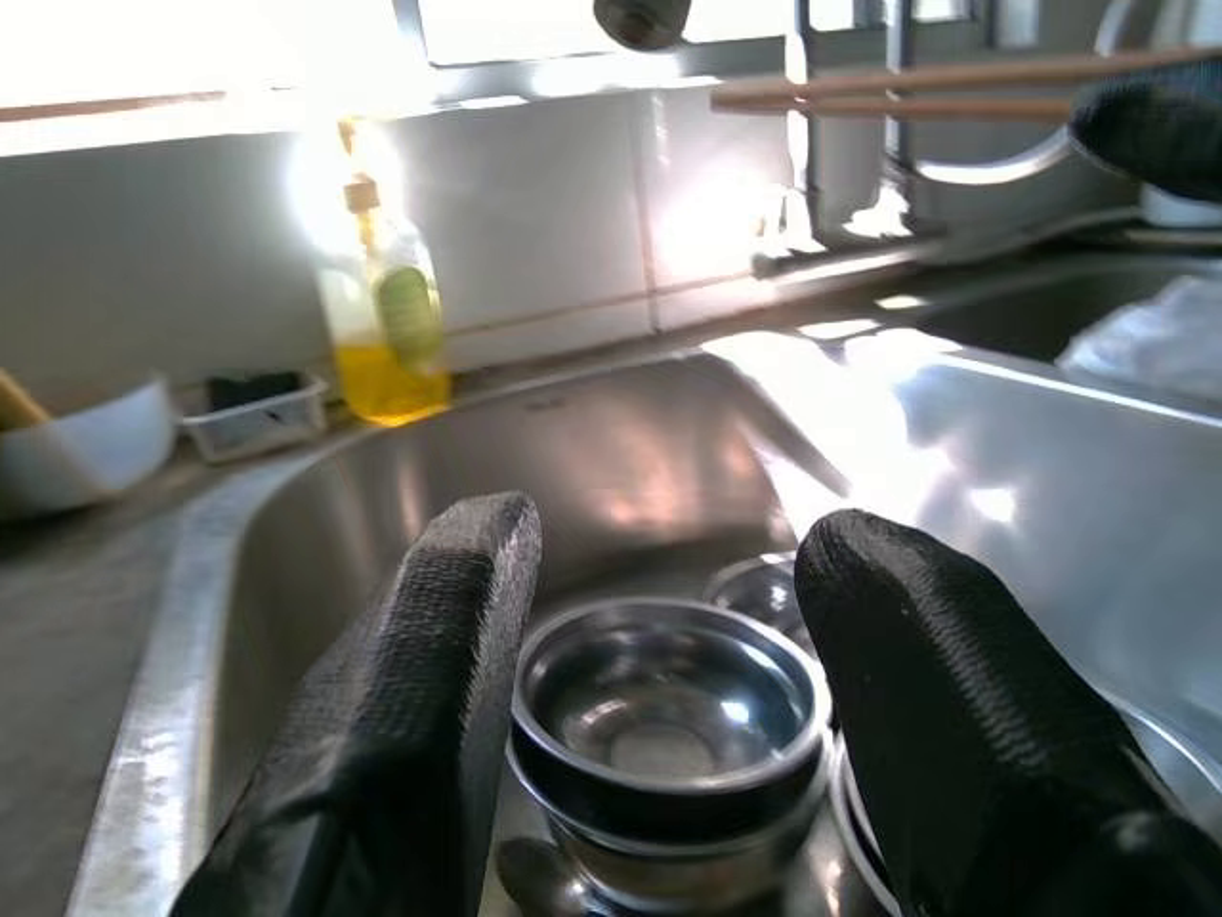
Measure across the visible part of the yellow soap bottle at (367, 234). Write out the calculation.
Physical size ≈ 18.7 cm
Opposite edges: (343, 122), (407, 420)
Size in the image = √((407 − 343)² + (420 − 122)²) = 305 px
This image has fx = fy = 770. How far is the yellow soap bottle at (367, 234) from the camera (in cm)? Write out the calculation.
Depth = focal length × physical size ÷ size in the image = 770 × 18.7 ÷ 305 = 47.2 cm
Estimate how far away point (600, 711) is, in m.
0.431
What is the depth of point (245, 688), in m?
0.280
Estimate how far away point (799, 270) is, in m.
0.543
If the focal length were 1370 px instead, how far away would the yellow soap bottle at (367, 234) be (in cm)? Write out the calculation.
Depth = focal length × physical size ÷ size in the image = 1370 × 18.7 ÷ 305 = 84.0 cm
